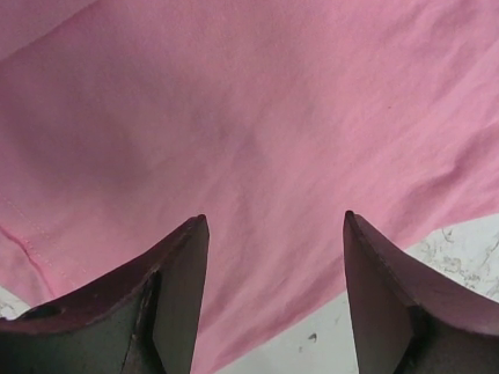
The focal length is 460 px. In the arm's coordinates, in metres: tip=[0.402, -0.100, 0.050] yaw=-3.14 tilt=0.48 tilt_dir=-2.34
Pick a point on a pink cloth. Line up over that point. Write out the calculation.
Pink cloth: at (133, 60)
Where the gripper would land: (239, 167)
Error right in the image ≈ -0.033 m
Error up in the image ≈ 0.048 m
Image right, in the arm's axes = (cos(yaw), sin(yaw)) = (cos(-3.14), sin(-3.14)) = (-1.000, -0.002)
Image up, in the arm's axes = (-sin(yaw), cos(yaw)) = (0.002, -1.000)
Move = error right × image right + error up × image up = -0.033 × (-1.000, -0.002) + 0.048 × (0.002, -1.000) = (0.033, -0.048) m
New position = tip + move = (0.402, -0.100) + (0.033, -0.048) = (0.435, -0.148) m
Distance to move = √(0.033² + (-0.048)²) = 0.058 m
Already lined up (within 0.02 m)? 0.058 ≥ 0.02, so no
